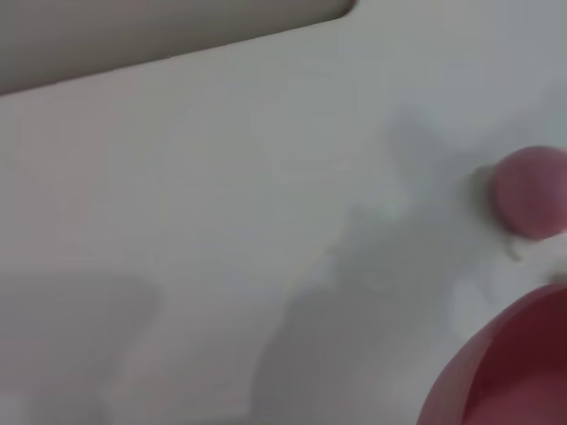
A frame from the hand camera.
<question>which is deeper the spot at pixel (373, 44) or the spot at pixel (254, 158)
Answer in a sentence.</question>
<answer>Of the two, the spot at pixel (373, 44) and the spot at pixel (254, 158), the farther is the spot at pixel (373, 44).</answer>
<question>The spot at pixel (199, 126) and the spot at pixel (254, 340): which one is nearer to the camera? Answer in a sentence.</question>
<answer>Of the spot at pixel (254, 340) and the spot at pixel (199, 126), the one nearer the lens is the spot at pixel (254, 340).</answer>
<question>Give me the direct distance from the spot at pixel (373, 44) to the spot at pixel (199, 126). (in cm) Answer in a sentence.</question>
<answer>Going straight from the spot at pixel (373, 44) to the spot at pixel (199, 126) covers 16.9 cm.</answer>
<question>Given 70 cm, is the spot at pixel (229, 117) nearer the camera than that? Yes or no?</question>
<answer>Yes</answer>
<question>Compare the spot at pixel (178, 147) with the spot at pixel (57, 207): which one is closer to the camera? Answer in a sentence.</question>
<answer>Between the spot at pixel (178, 147) and the spot at pixel (57, 207), the lens is nearest to the spot at pixel (57, 207).</answer>
